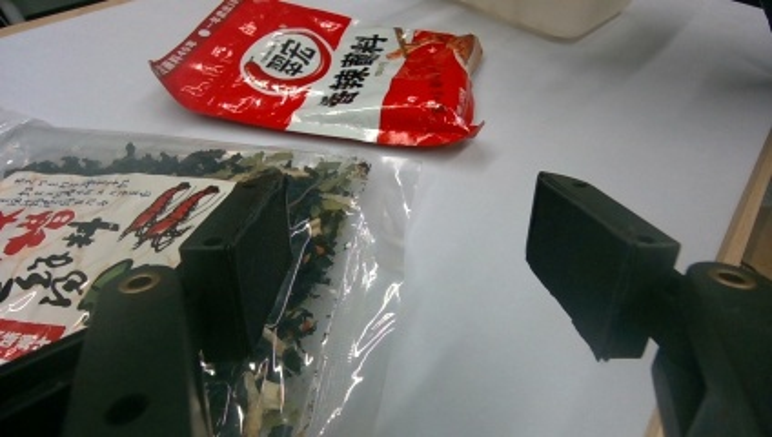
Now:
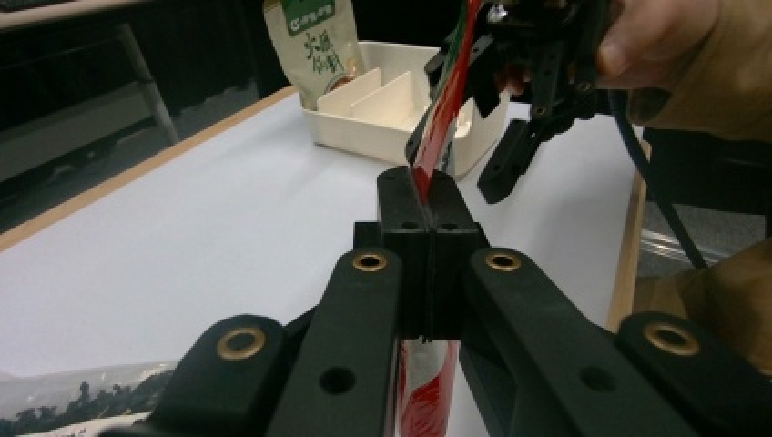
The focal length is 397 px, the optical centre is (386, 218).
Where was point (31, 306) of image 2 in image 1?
[82, 75]
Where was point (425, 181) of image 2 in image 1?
moved
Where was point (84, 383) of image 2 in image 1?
[130, 144]
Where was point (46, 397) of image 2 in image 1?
[90, 149]
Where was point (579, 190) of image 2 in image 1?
[717, 80]
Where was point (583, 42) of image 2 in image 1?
out of view
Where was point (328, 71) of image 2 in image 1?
out of view
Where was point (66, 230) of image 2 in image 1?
[121, 15]
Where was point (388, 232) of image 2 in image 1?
on the gripper
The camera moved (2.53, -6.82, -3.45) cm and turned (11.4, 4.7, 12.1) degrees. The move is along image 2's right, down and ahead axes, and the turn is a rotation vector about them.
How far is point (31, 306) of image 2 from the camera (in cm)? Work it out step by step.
In image 1: (82, 75)
Lens distortion: small
Without the rotation = (82, 75) rotated by (-11.4, -4.7, -12.1) degrees = (23, 223)
Disparity in y = 223 − 306 = -83 px
Pixels from centre = 223 − 218 = 5 px
Depth = (focal length × move down − pixels from centre × move ahead) ÷ disparity = (397 × (-6.82) − 5 × (-3.45)) ÷ (-83) = (-2707.54 − (-17.25)) ÷ (-83) = -2690.29 ÷ (-83) = 32.4 cm
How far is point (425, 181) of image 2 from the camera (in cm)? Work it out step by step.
In image 1: it moved, so can't triangulate
Depth by eye ≈ 11.0 cm
